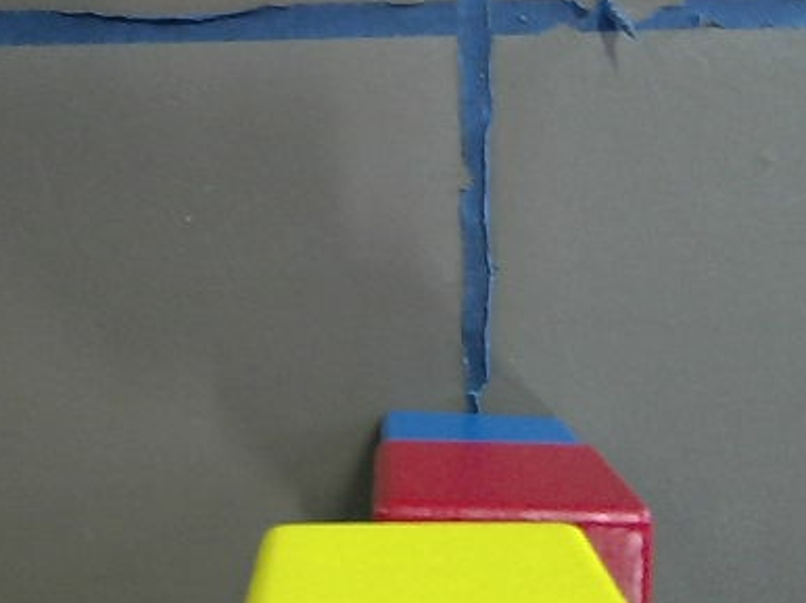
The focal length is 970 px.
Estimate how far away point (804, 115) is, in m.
0.273
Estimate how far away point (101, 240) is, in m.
0.276
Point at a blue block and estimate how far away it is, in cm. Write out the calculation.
Pixel: (443, 426)
Edges: (385, 425), (571, 431)
Span in pixels = sqrt((571 - 385)**2 + (431 - 425)**2) = 186 px
Physical span ~ 4.9 cm
Depth = focal length * physical span / span in pixels = 970 * 4.9 / 186 = 25.6 cm
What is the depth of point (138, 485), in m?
0.278
